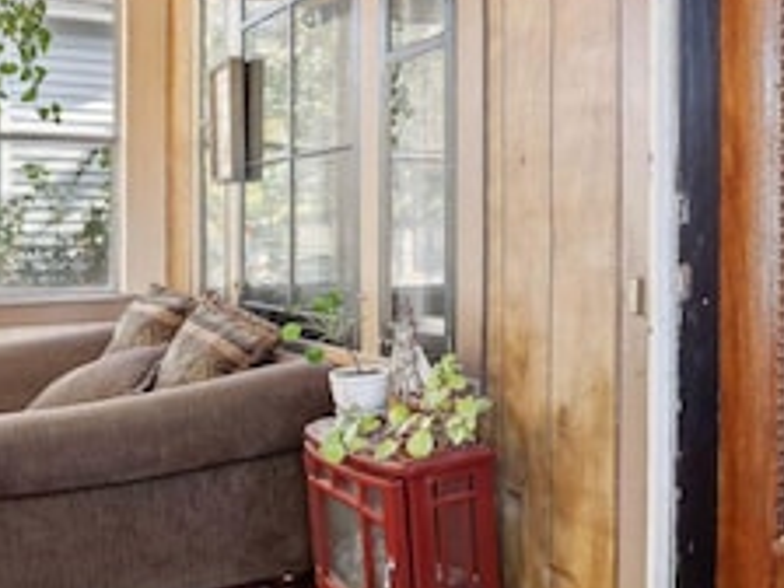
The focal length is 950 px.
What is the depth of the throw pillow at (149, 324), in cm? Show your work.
Endpoints: (106, 353), (192, 296)
Real span ≈ 41.0 cm
Span in pixels = √((192 − 106)² + (353 − 296)²) = 103 px
Depth = focal length × real span ÷ span in pixels = 950 × 41.0 ÷ 103 = 378.2 cm
